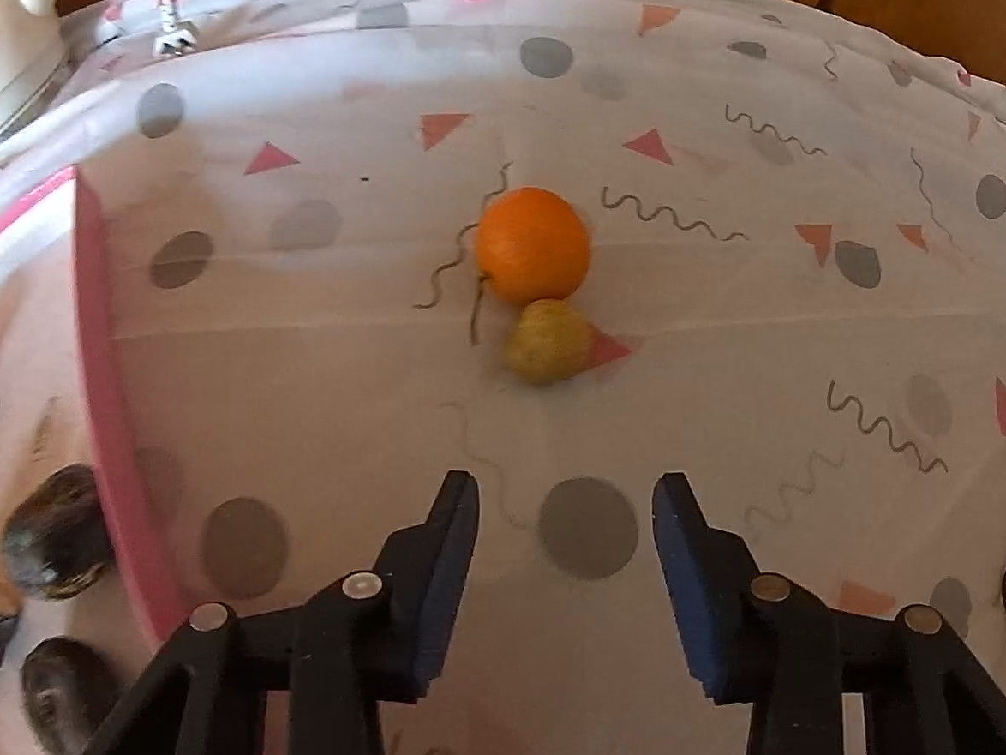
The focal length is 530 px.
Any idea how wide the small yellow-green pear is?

Best guess: 1.1 inches.

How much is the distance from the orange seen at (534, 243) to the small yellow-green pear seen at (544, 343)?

Close to 1.3 inches.

